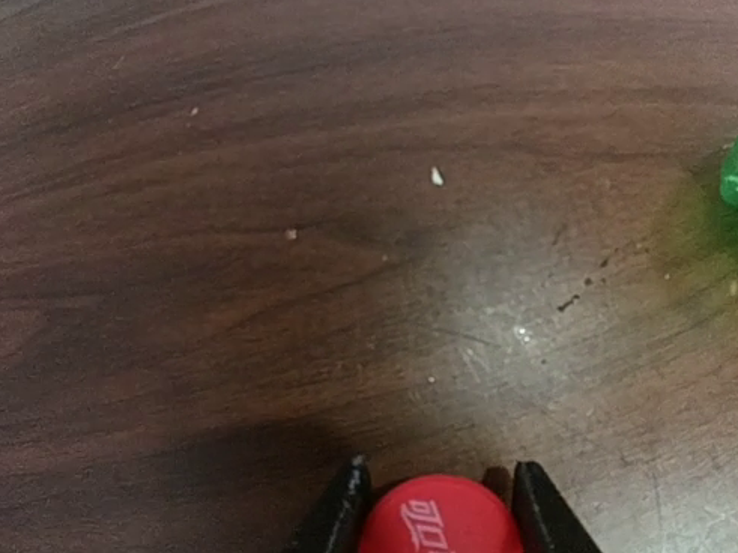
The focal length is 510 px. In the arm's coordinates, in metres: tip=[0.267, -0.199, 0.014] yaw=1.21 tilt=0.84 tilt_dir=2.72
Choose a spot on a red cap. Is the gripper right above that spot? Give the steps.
Red cap: at (439, 522)
Going straight down, the gripper lands at: (442, 484)
Error right in the picture ~ -0.001 m
Error up in the picture ~ -0.005 m
Picture right, in the arm's axes = (cos(yaw), sin(yaw)) = (cos(1.21), sin(1.21)) = (0.353, 0.936)
Picture up, in the arm's axes = (-sin(yaw), cos(yaw)) = (-0.936, 0.353)
Move = error right * picture right + error up * picture up = -0.001 * (0.353, 0.936) + (-0.005) * (-0.936, 0.353) = (0.004, -0.003) m
Goal = tip + move = (0.267, -0.199) + (0.004, -0.003) = (0.271, -0.202) m
Length of the move = sqrt(0.004**2 + (-0.003)**2) = 0.005 m
Lined up (within 0.02 m)? 0.005 < 0.02, so yes
